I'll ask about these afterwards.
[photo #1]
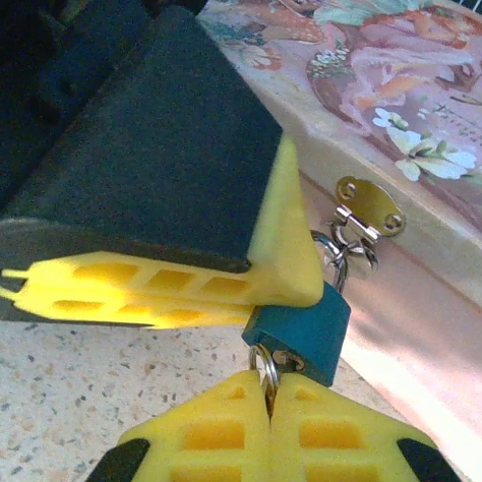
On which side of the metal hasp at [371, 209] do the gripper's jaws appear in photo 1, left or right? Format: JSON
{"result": "left"}
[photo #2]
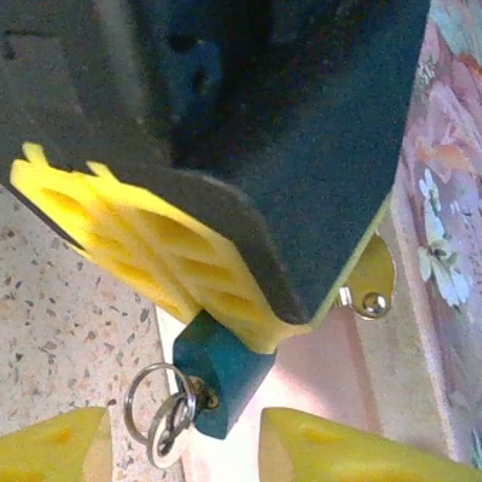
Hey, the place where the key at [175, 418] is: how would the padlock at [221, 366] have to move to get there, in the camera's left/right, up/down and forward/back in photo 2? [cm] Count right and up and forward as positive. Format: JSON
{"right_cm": -0.8, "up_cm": -1.1, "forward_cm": 0.4}
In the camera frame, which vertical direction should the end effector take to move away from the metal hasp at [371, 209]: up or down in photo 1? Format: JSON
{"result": "down"}
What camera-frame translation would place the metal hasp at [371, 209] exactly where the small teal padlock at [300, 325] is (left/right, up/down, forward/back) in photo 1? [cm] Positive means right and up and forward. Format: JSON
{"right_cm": -2.3, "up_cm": -2.9, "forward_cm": -2.3}
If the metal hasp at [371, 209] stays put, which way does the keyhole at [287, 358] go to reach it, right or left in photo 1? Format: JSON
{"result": "right"}
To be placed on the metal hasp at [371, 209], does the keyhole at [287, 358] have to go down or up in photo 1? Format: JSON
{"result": "up"}
